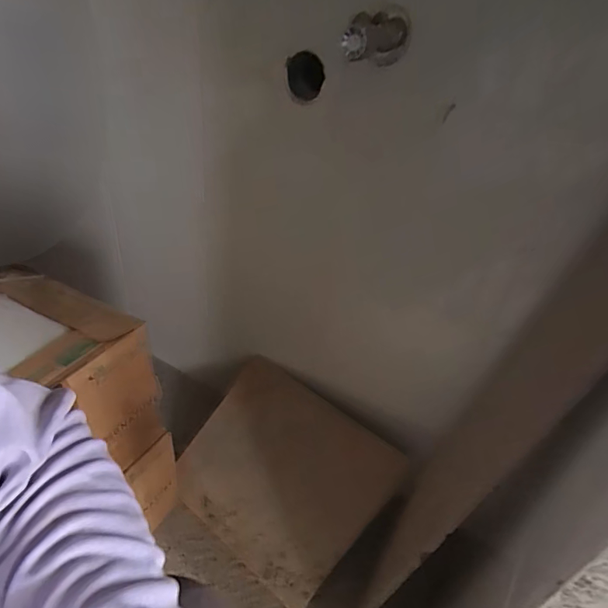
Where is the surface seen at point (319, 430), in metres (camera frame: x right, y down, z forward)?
(0.022, 0.187, 0.675)

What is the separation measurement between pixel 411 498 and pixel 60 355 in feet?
1.466

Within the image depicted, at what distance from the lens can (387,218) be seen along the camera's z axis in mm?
751

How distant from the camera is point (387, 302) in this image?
88.7 cm

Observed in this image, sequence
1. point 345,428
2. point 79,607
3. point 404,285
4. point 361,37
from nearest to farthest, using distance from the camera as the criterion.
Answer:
point 79,607 → point 361,37 → point 345,428 → point 404,285

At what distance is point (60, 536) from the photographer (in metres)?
0.208

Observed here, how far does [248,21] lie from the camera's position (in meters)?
0.425

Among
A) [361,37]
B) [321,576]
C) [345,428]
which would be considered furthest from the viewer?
[345,428]

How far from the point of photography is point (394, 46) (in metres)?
0.467

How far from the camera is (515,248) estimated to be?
0.847 m

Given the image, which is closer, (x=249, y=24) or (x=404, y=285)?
(x=249, y=24)

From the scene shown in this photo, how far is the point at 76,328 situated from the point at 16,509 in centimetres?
26.2

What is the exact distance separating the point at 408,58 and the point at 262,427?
48.8cm

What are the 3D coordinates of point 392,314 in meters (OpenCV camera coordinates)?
(0.161, 0.026, 0.907)

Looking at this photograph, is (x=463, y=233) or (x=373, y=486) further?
(x=463, y=233)

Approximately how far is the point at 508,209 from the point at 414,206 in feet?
0.526

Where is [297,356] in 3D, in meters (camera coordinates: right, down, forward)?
(-0.016, 0.108, 0.925)

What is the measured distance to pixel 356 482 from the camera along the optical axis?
62.2 centimetres

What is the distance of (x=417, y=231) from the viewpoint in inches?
30.94

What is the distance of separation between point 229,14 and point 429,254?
0.516m

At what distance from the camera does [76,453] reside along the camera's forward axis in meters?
0.250

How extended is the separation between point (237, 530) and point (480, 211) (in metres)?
0.604

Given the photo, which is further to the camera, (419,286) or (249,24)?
(419,286)
